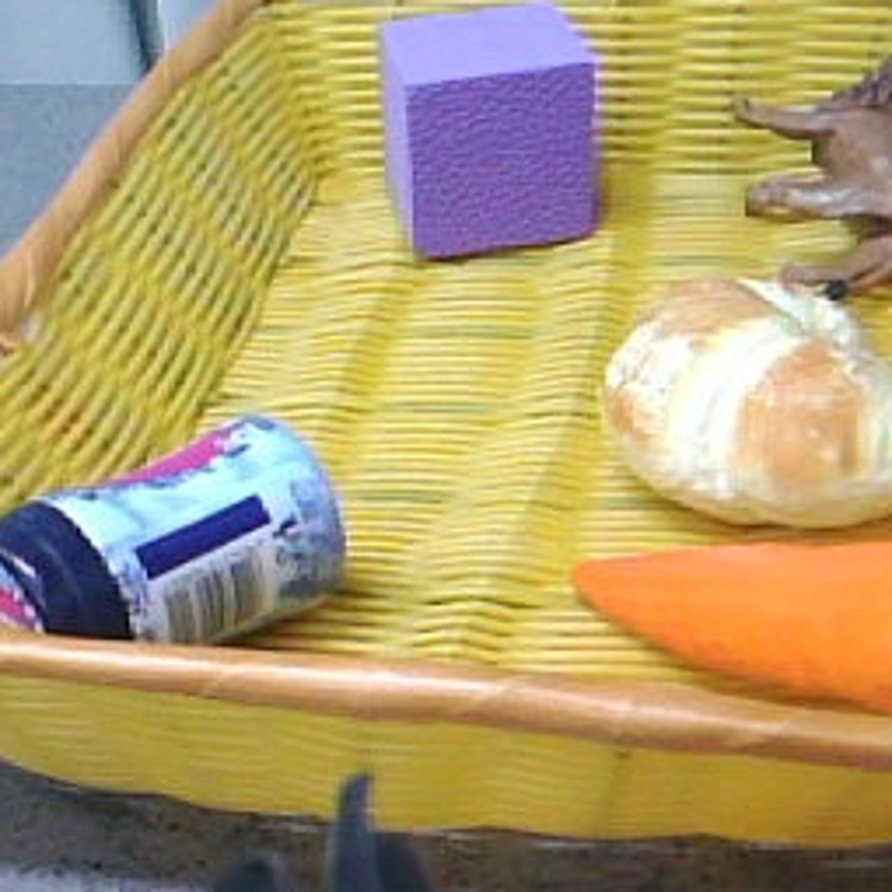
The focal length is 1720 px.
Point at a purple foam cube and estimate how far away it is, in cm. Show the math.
Location: (484, 127)
Edges: (482, 11), (509, 247)
Apparent size = √((509 - 482)² + (247 - 11)²) = 238 px
Real size ≈ 7.8 cm
Depth = focal length · real size / apparent size = 1720 · 7.8 / 238 = 56.4 cm
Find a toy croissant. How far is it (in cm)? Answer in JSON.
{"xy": [788, 400], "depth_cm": 40.2}
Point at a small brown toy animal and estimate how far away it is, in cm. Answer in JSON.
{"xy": [865, 162], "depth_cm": 52.8}
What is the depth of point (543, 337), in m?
0.53
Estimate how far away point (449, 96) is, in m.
0.53
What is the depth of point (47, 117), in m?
0.77
